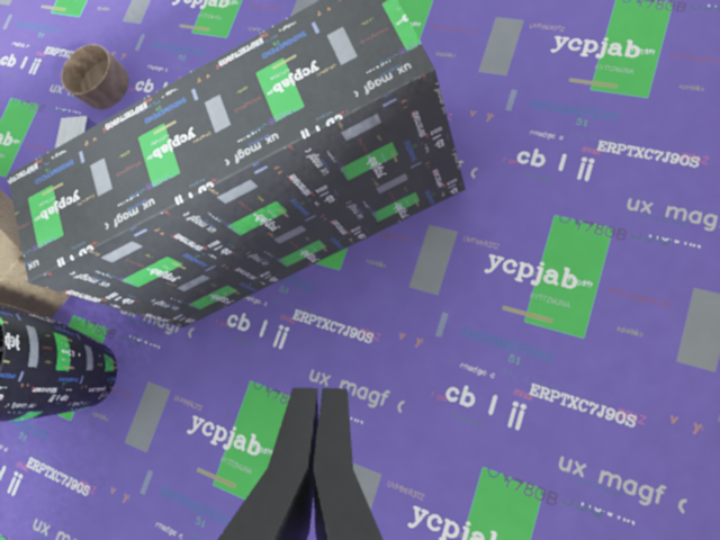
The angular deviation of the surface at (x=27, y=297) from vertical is 0°.
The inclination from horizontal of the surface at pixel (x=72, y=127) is 0°.
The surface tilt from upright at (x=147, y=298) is 0°.
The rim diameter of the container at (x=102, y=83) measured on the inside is 2 in.
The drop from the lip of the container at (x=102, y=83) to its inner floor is 1 in.
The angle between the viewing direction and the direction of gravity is 22°.
